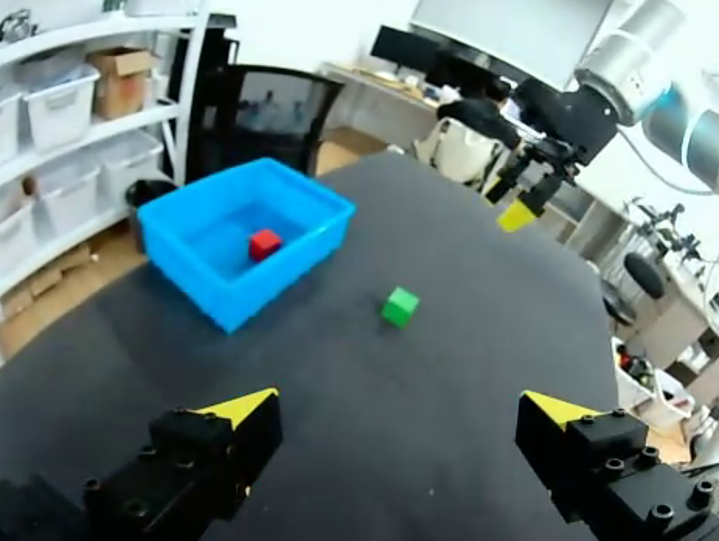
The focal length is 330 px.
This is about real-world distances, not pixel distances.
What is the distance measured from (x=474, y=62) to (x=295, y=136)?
2.501m

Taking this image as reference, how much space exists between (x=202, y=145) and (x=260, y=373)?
1.198m

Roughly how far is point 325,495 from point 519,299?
0.453 metres

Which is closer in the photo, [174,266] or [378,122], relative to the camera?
[174,266]

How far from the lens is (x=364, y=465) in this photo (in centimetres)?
24.8

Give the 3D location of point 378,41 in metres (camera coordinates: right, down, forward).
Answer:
(0.108, -2.155, 2.540)

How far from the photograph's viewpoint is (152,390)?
236 millimetres

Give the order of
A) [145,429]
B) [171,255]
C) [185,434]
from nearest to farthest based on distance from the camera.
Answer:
[185,434], [145,429], [171,255]

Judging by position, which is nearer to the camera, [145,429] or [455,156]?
[145,429]

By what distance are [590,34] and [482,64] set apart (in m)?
1.194

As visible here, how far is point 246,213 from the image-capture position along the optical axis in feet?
1.515

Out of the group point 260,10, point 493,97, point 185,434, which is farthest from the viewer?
point 493,97

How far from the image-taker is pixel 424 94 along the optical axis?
2.406 m

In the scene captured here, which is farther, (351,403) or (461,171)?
(461,171)

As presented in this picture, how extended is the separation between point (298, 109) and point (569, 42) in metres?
2.816

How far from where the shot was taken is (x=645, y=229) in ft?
5.764

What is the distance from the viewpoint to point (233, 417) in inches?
3.24

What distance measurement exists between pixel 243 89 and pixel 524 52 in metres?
2.783

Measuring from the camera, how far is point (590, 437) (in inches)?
2.22

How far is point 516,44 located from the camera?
7.630ft

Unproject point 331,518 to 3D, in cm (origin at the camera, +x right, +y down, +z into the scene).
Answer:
(-2.9, 19.4, 20.4)

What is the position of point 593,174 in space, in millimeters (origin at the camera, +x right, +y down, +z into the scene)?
(2053, -873, 2278)

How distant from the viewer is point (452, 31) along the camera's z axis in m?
2.553
